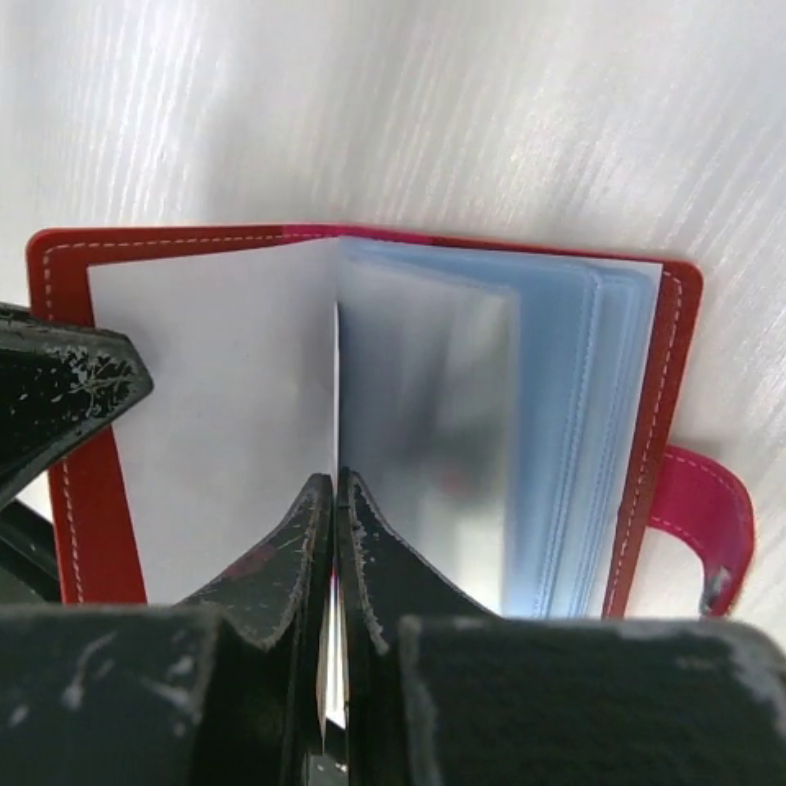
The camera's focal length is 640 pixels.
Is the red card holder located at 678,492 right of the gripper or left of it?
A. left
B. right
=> B
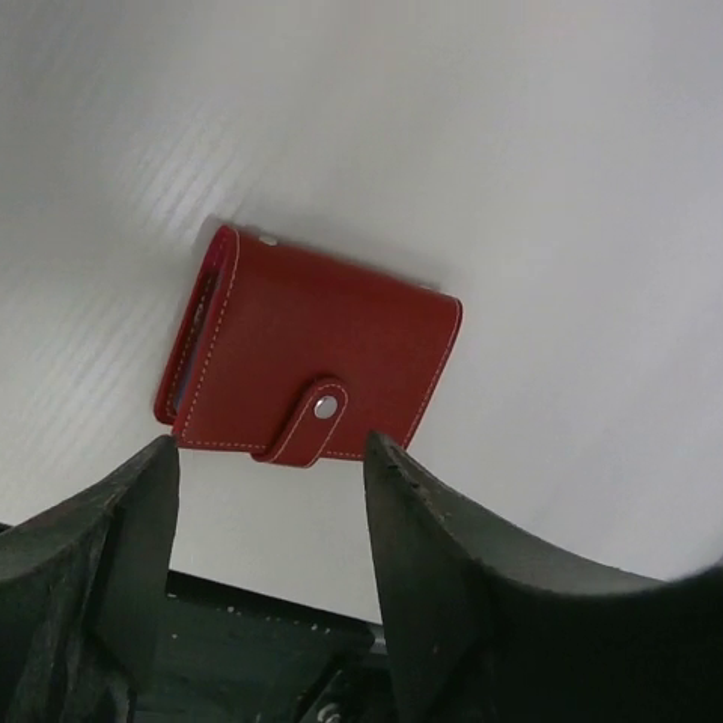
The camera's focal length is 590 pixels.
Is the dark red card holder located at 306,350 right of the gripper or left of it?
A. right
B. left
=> A
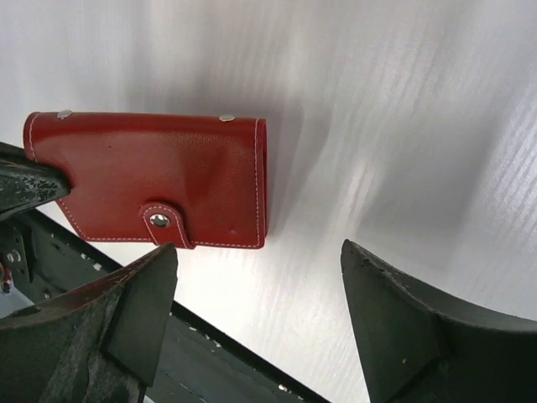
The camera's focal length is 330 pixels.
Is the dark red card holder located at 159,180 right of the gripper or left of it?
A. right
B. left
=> B
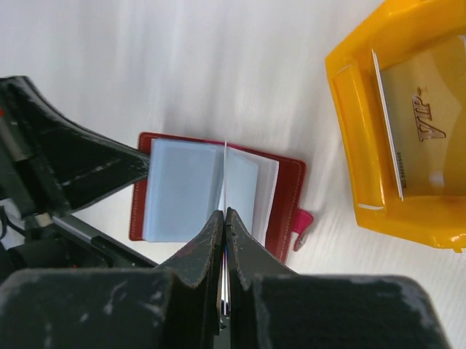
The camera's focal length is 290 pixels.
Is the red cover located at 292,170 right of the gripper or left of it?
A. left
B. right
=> B
